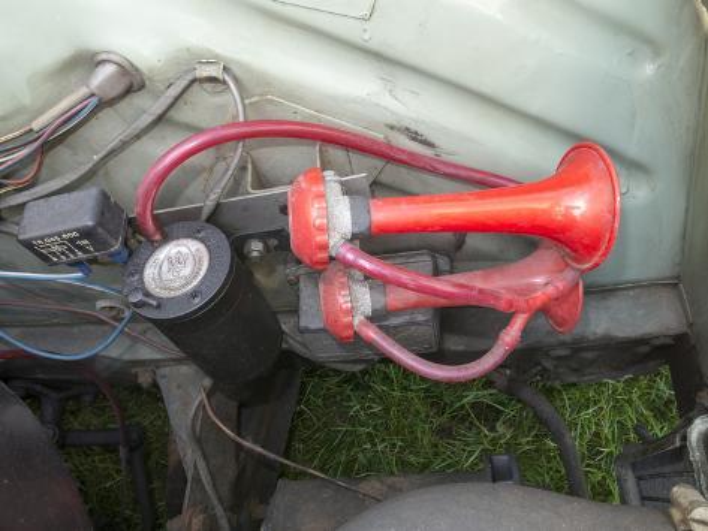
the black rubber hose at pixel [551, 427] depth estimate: 26.6in
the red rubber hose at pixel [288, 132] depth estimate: 20.4in
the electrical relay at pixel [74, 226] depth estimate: 20.3in
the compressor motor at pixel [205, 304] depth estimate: 20.7in
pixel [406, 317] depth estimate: 22.7in
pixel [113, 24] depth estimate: 19.7in
